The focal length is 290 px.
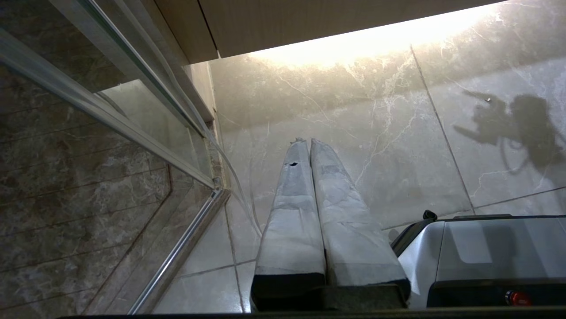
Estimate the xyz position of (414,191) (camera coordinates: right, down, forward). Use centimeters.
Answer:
(32.4, 6.0, 69.6)

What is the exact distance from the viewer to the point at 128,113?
0.32 meters

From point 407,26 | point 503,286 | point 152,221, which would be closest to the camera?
point 503,286

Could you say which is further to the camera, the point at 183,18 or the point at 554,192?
the point at 554,192

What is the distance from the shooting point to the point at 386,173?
70.7 cm

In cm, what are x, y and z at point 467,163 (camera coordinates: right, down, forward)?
(46.3, -1.0, 71.0)

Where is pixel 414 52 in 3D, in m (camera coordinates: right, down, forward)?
(0.367, -0.320, 0.786)

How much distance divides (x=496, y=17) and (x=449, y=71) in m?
0.24

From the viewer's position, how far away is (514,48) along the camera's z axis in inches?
30.93

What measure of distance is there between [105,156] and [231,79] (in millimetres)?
371

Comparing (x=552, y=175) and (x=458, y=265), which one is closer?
(x=458, y=265)

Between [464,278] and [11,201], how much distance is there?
0.95 meters

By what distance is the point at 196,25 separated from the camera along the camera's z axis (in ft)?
1.52

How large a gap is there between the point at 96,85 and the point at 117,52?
0.08 metres

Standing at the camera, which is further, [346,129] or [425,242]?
[346,129]

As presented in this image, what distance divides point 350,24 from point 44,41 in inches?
19.15

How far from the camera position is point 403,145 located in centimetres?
72.3

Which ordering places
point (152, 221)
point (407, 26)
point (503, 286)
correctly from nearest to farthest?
point (503, 286), point (152, 221), point (407, 26)

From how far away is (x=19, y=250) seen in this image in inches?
25.18

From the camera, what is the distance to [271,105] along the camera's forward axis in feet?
2.47

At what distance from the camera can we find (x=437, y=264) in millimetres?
427

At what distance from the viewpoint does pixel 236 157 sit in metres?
0.72

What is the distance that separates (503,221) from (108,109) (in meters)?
0.56
